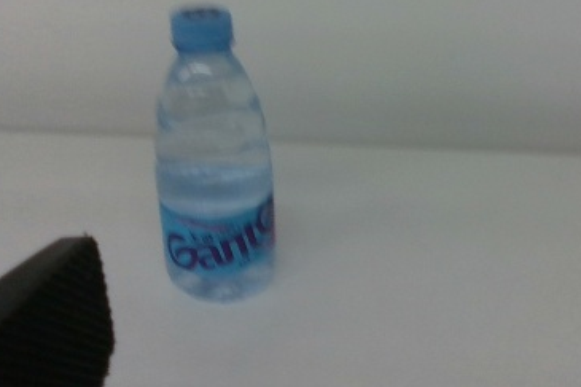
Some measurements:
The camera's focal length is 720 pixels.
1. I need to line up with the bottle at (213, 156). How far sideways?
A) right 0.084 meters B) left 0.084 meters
B
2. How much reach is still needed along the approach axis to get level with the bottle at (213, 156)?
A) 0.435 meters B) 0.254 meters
B
